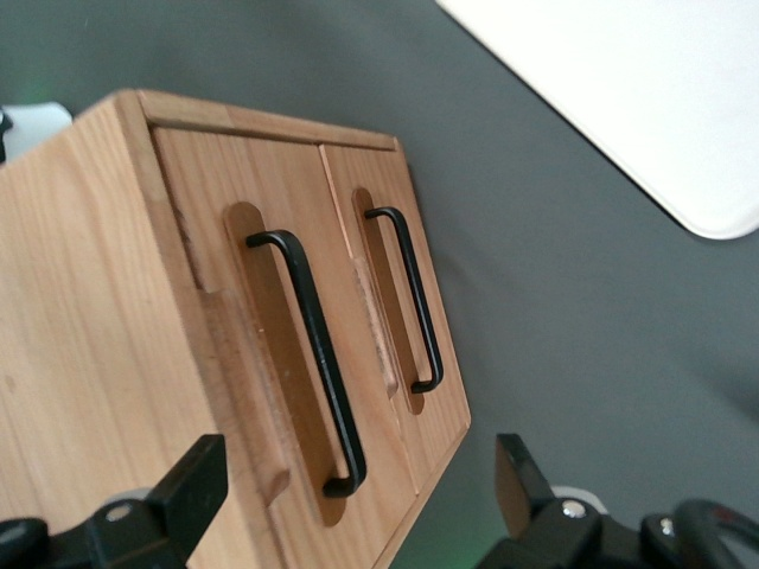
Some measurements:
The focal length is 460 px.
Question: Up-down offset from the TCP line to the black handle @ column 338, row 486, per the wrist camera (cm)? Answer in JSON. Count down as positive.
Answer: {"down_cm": 8.2}

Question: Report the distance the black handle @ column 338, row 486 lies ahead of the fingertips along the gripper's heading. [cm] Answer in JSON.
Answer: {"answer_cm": 10.8}

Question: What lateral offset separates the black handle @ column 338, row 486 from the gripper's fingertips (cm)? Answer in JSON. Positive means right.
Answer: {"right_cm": -1.9}

